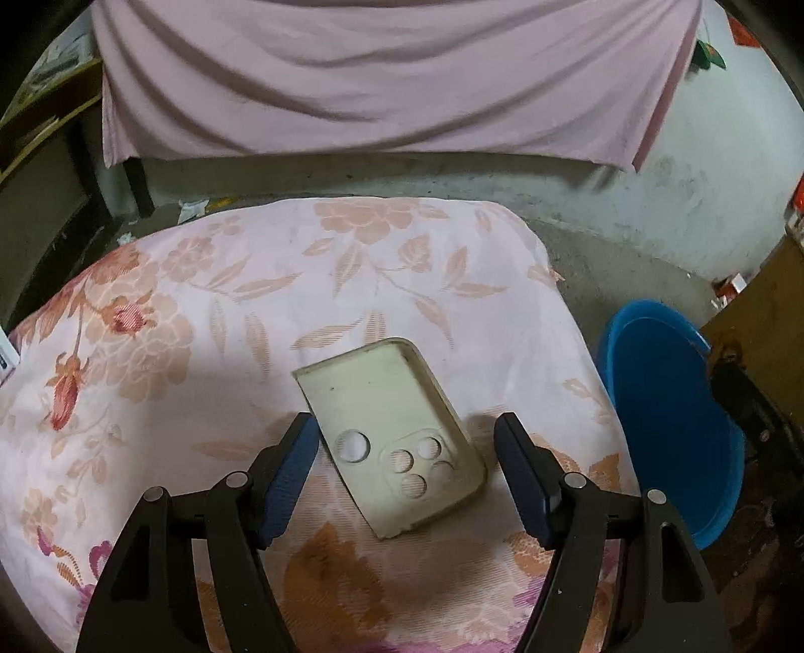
<question>Give me the width of the phone case, please.</question>
<answer>5.2 centimetres</answer>
